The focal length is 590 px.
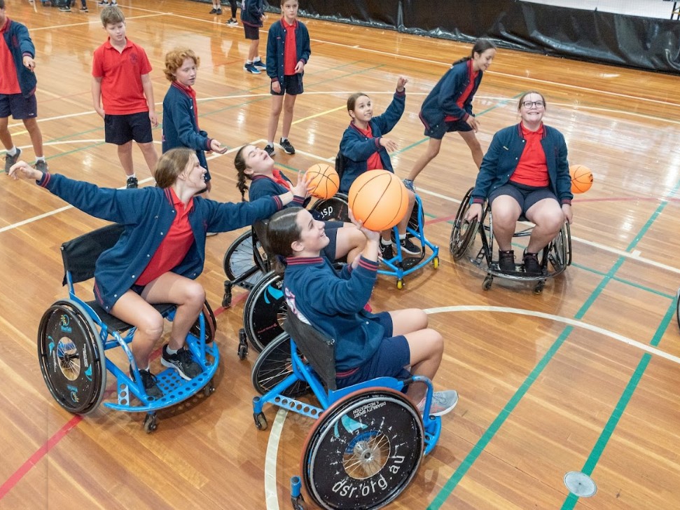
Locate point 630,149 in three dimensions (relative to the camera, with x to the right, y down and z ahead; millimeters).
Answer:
(3334, -1209, 6749)

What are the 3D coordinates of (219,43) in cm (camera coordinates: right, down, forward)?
(-230, -405, 1121)

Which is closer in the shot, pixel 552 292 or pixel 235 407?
pixel 235 407

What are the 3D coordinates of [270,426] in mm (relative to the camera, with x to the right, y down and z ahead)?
(-352, 871, 2971)

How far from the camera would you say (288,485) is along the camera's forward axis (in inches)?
105

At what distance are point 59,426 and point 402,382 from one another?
5.70ft

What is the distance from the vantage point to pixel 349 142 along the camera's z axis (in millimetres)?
3983

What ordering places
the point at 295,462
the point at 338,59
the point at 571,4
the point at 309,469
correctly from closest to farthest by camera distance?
1. the point at 309,469
2. the point at 295,462
3. the point at 338,59
4. the point at 571,4

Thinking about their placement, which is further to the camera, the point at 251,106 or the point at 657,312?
the point at 251,106

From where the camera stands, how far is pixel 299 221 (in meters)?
2.40

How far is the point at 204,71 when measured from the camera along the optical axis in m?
9.33

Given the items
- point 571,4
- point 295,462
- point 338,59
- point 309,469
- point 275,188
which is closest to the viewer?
point 309,469

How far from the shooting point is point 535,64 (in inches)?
407

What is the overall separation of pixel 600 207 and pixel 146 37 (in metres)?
9.41

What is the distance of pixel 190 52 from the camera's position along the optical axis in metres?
4.11

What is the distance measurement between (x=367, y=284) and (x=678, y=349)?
246cm

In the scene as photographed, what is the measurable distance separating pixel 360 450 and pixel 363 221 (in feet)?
3.44

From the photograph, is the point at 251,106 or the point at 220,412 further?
the point at 251,106

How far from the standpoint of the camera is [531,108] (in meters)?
3.95

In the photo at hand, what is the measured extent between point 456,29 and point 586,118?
16.2 feet

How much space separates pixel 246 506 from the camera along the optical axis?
256 cm

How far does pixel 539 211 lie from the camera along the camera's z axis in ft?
12.9

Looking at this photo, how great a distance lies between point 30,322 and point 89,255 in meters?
1.02
